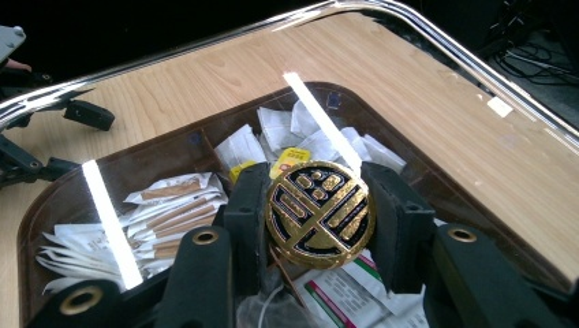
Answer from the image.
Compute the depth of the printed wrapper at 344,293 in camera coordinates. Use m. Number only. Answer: 0.175
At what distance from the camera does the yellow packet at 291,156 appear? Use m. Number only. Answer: 0.233
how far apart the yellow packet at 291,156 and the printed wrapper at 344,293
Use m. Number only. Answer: 0.105
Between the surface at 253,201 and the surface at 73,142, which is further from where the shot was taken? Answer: surface at 73,142
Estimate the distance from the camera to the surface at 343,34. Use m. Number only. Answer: 0.436
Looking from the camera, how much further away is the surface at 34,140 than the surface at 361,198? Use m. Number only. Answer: 0.232
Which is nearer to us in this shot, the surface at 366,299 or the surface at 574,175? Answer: surface at 366,299
